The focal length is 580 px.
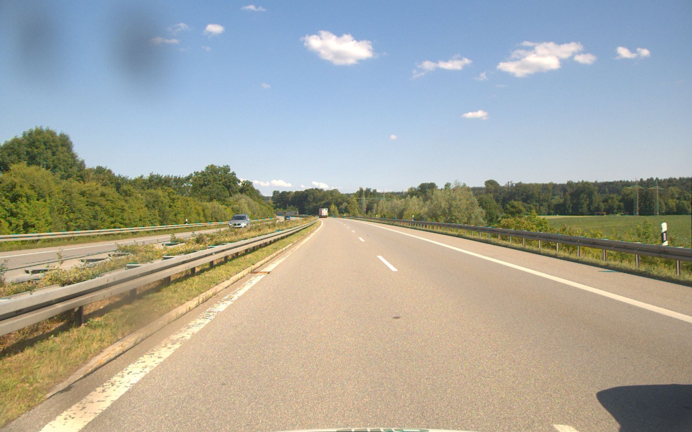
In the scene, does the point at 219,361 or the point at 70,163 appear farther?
the point at 70,163

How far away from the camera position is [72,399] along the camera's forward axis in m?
4.88

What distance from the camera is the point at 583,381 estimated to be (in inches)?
216

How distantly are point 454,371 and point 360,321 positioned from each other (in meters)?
2.77

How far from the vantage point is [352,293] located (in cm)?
1146

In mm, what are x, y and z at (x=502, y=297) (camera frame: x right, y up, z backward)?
(2827, -1520, -10933)

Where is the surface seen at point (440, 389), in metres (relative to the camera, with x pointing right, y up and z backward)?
(0.80, -1.51, -5.20)

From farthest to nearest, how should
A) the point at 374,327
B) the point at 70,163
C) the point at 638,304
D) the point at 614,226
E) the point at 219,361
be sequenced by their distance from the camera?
the point at 70,163, the point at 614,226, the point at 638,304, the point at 374,327, the point at 219,361

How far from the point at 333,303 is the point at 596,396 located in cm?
568

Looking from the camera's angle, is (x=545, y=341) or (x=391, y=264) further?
(x=391, y=264)

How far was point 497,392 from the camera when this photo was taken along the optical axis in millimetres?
5043

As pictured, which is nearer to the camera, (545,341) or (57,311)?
(57,311)

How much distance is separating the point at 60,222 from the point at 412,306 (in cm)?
3528

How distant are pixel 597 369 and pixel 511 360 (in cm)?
84

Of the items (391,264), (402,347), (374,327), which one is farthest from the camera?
(391,264)

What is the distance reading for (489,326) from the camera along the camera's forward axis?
8.11 metres

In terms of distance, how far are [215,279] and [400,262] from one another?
7567 millimetres

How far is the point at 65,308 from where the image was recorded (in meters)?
6.30

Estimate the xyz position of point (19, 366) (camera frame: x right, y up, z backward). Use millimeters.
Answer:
(-3210, -1421, -5629)

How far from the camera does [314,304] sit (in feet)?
33.0

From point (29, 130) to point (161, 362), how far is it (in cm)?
6845

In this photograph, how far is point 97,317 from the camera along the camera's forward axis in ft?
26.7

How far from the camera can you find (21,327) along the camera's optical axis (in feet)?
17.7
